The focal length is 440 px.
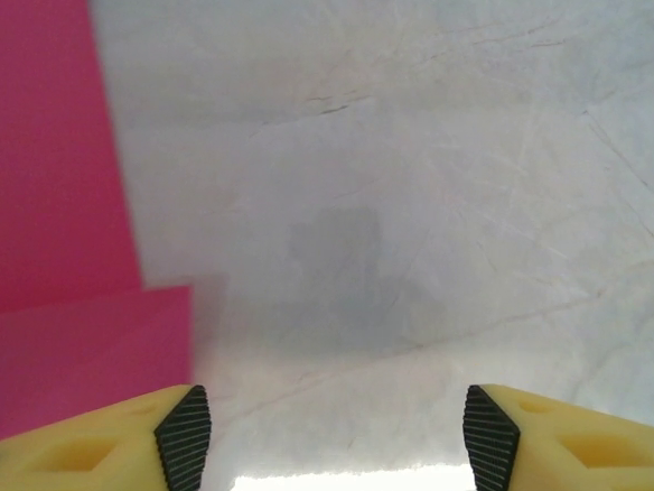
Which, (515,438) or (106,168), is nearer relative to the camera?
(515,438)

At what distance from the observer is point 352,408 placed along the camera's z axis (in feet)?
0.46

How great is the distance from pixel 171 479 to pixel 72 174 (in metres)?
0.10

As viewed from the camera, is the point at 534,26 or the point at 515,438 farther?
the point at 534,26

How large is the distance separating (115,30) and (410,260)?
120 mm

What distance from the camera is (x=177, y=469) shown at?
7.8 centimetres

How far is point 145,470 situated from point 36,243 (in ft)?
0.34

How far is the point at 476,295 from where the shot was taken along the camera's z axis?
0.14 m

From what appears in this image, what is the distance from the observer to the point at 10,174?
5.49 inches

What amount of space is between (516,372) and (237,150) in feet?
0.37

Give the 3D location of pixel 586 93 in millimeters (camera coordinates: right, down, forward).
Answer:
(84, -49, 139)

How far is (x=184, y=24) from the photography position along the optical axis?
14.1 cm

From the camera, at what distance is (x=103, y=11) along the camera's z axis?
14.1 centimetres

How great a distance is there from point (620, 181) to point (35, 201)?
18.8 centimetres

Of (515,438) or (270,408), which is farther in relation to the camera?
(270,408)

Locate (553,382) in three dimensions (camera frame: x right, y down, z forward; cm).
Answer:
(7.3, 4.4, 14.0)

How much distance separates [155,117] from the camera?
5.55 inches

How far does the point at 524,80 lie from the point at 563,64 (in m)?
0.01

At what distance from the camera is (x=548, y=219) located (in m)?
0.14

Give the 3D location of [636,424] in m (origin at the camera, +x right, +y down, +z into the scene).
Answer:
(0.050, 0.029, 0.070)

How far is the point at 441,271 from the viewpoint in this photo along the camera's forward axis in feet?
0.46
